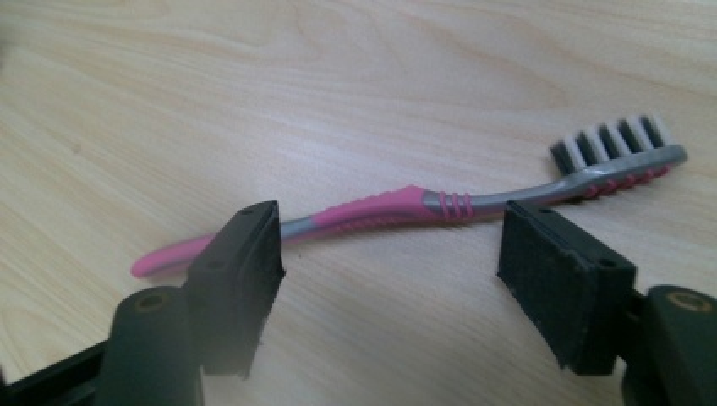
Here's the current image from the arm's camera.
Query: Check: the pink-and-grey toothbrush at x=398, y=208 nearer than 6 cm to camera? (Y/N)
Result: N
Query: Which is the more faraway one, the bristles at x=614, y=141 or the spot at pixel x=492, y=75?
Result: the spot at pixel x=492, y=75
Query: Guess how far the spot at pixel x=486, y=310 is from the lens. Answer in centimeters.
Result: 11.0 cm
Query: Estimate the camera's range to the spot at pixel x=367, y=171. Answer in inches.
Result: 5.3 in
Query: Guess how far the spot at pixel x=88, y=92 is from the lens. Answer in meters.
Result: 0.199 m
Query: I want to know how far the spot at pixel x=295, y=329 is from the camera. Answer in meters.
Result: 0.126 m
